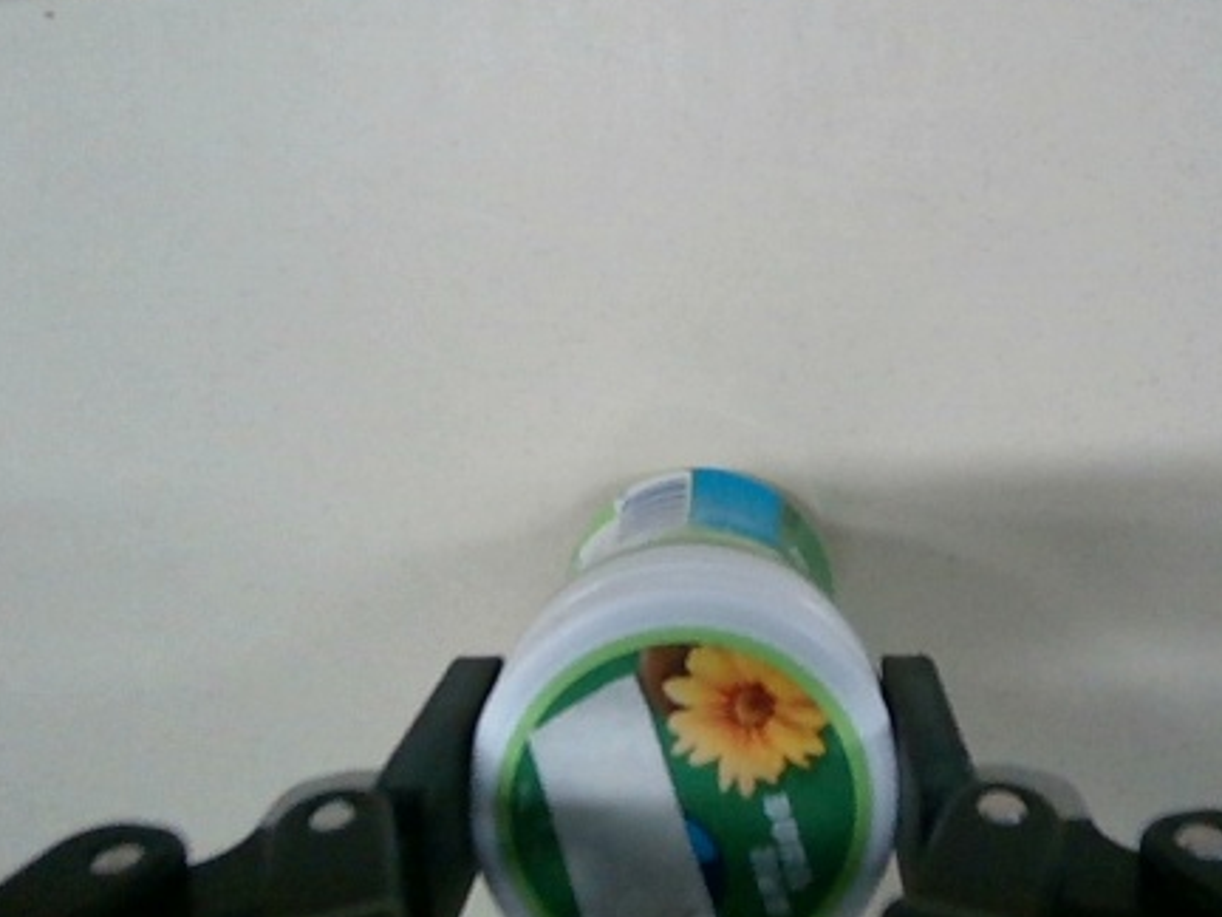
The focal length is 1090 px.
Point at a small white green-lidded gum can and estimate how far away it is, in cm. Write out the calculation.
Pixel: (685, 759)
Opposite edges: (479, 733), (889, 733)
Size in the image = 889 − 479 = 410 px
True size ≈ 4.8 cm
Depth = focal length × true size / size in the image = 1090 × 4.8 / 410 = 12.8 cm
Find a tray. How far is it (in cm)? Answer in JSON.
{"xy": [1127, 193], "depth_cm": 21.0}
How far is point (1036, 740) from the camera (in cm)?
21.5
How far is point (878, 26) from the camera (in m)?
0.214
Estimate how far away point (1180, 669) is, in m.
0.212
